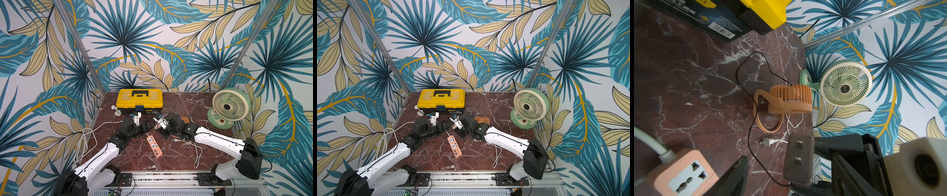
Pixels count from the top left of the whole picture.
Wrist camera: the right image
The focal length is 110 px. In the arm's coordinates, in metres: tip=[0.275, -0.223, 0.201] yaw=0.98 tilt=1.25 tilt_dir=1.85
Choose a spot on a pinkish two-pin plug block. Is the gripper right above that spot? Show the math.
Pinkish two-pin plug block: pixel (798, 159)
Spot straight below the gripper: (698, 151)
Error right in the image: about 0.009 m
Error up in the image: about -0.001 m
Image right, in the arm's axes = (cos(yaw), sin(yaw)) = (cos(0.98), sin(0.98)) = (0.557, 0.830)
Image up, in the arm's axes = (-sin(yaw), cos(yaw)) = (-0.830, 0.557)
Move = error right * image right + error up * image up = 0.009 * (0.557, 0.830) + (-0.001) * (-0.830, 0.557) = (0.006, 0.007) m
New position = tip + move = (0.275, -0.223) + (0.006, 0.007) = (0.281, -0.216) m
Length of the move = sqrt(0.006^2 + 0.007^2) = 0.009 m
Lined up (within 0.02 m)? 0.009 < 0.02, so yes
